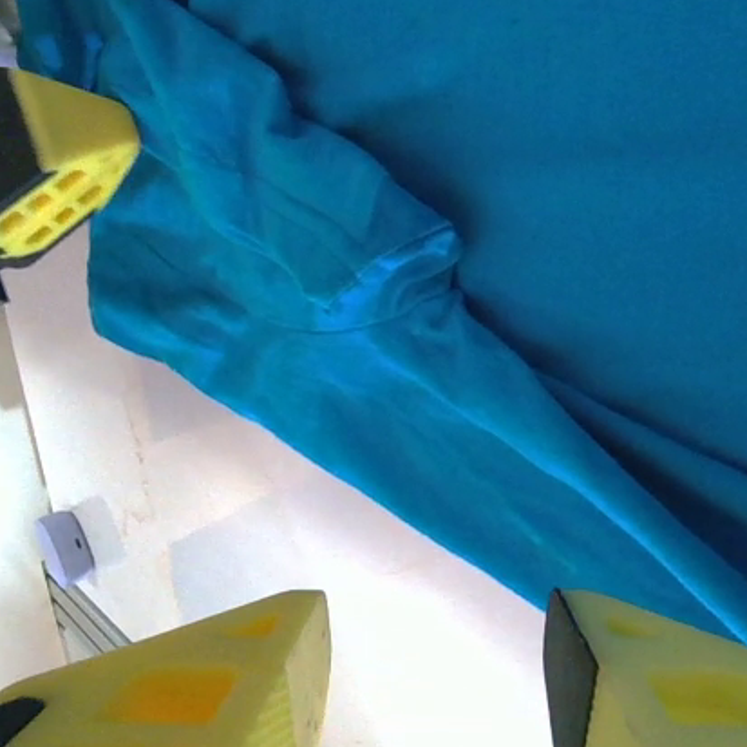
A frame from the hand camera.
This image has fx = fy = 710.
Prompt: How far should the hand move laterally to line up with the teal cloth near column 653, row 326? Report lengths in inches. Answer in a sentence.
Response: The side offset from the fingertips to the teal cloth near column 653, row 326 works out to 2.1 inches to the right.

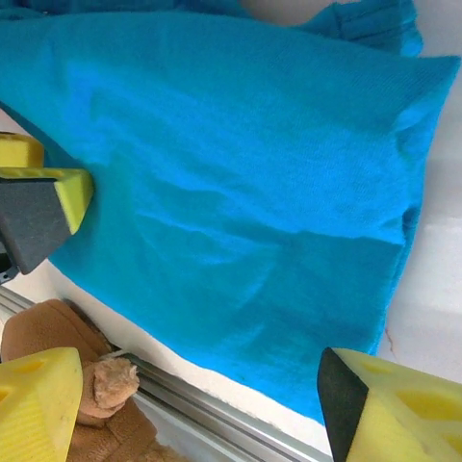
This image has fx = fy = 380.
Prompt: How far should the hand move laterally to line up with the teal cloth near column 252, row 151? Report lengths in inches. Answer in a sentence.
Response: The side offset from the fingertips to the teal cloth near column 252, row 151 works out to 0.7 inches to the right.

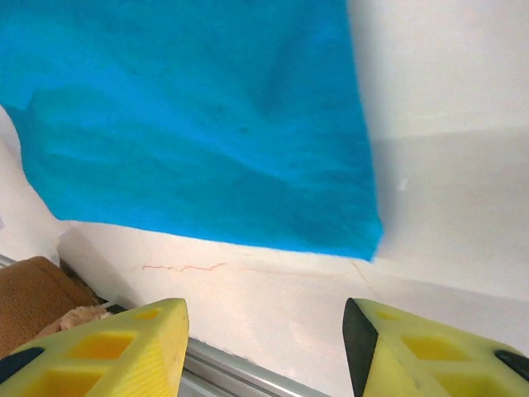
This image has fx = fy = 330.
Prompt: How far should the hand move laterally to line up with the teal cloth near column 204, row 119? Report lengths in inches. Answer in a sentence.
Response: The side offset from the fingertips to the teal cloth near column 204, row 119 works out to 0.9 inches to the left.

